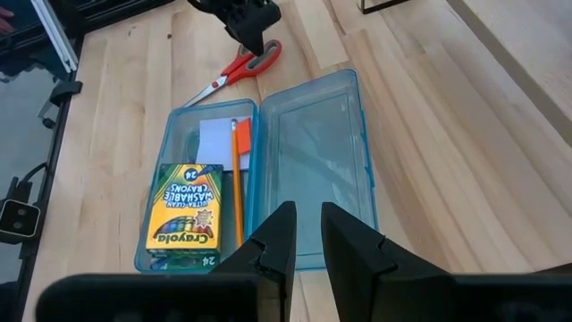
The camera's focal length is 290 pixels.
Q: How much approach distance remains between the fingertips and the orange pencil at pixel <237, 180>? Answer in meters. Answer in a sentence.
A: Only counting the approach direction, the orange pencil at pixel <237, 180> is forward of the fingertip plane by 0.224m.
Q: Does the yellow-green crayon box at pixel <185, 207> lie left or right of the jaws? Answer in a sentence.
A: Relative to my fingers, the yellow-green crayon box at pixel <185, 207> is on my left.
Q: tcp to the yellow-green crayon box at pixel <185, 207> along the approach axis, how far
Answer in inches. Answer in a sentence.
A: The along-axis distance from the fingertips to the yellow-green crayon box at pixel <185, 207> works out to 7.2in.
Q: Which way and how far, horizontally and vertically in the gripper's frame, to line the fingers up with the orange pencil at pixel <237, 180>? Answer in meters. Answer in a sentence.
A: To center the orange pencil at pixel <237, 180> on the tool axis, the gripper moves 0.068m to the left and 0.085m down.
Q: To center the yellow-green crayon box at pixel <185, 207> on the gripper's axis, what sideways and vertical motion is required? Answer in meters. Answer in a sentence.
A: In the gripper's frame, pointing the fingers straight at the yellow-green crayon box at pixel <185, 207> calls for a shift of 0.118m to the left and 0.099m down.
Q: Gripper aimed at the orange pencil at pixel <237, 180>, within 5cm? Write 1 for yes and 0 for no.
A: 0
